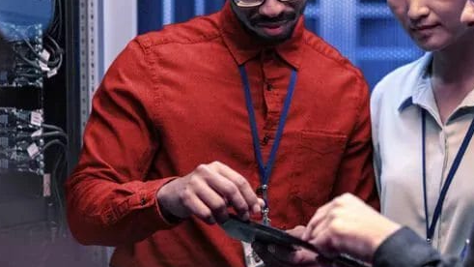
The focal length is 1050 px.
Input: Say which is nearer to the lens: the tablet near 283,239 or the woman with dark hair near 438,89.
Output: The tablet
Input: Checking: how far is the red button-up shirt near 209,126 from my camera right now?
Output: About 204 cm
